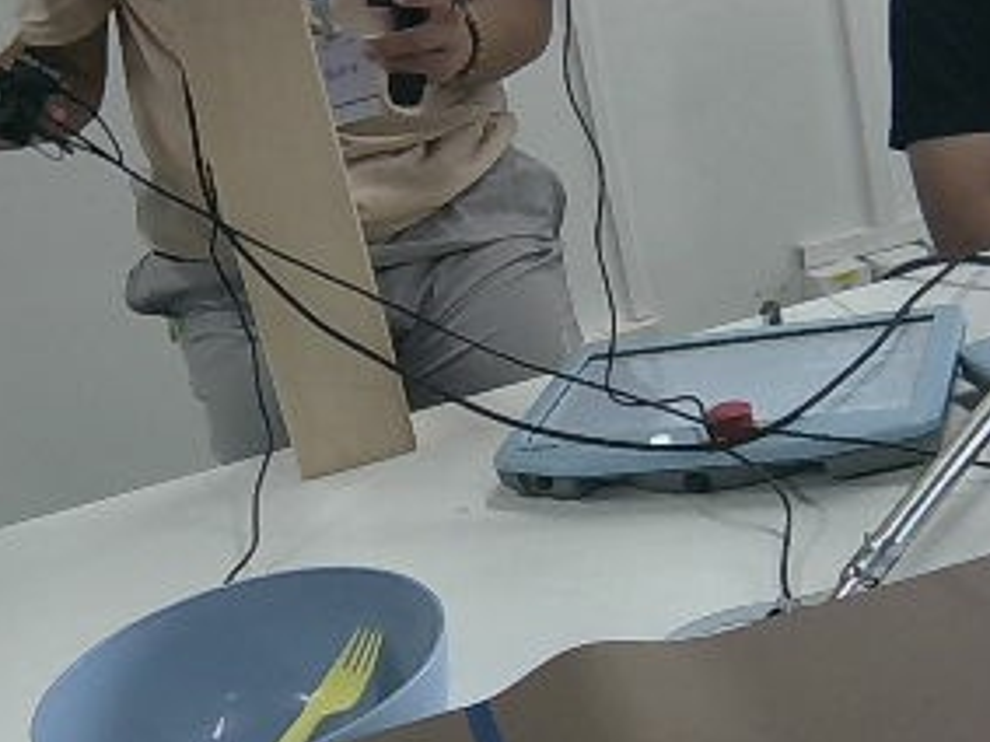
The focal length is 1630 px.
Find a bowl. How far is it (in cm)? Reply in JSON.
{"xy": [176, 701], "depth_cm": 80.7}
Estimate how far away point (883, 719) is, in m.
0.571
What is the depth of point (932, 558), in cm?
87.7
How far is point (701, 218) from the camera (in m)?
2.598
